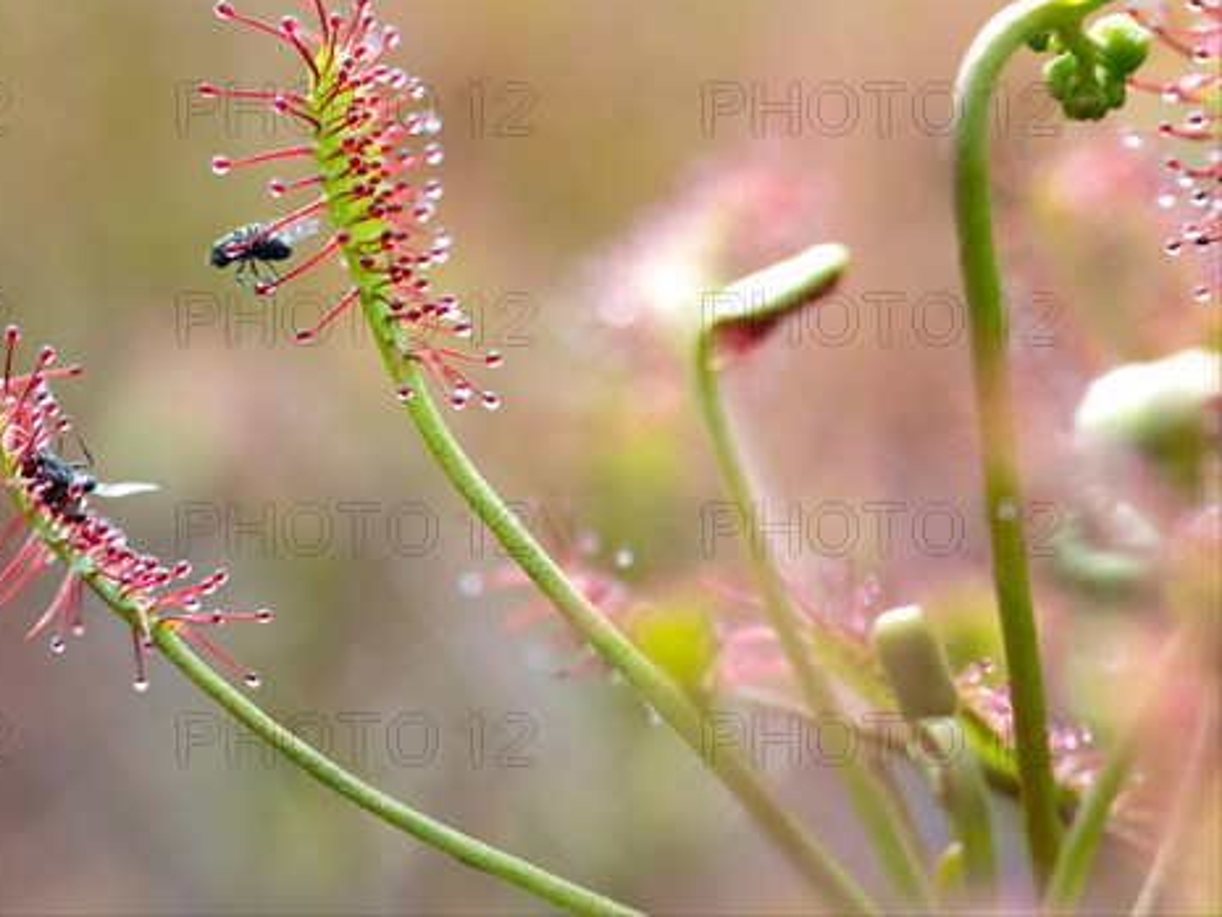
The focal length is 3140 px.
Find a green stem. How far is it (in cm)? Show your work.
Location: (1002, 421)
Opposite edges: (978, 35), (1041, 886)
Size in pixels = √((1041 - 978)² + (886 - 35)²) = 853 px
Actual size ≈ 2.5 cm
Distance from the camera = focal length · actual size / size in pixels = 3140 · 2.5 / 853 = 9.2 cm
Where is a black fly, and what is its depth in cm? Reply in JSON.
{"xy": [69, 482], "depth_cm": 9.4}
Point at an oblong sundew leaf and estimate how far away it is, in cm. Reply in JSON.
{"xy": [768, 298], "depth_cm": 9.9}
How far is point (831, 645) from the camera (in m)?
0.108
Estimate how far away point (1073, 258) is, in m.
0.114
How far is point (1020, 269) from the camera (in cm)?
11.9
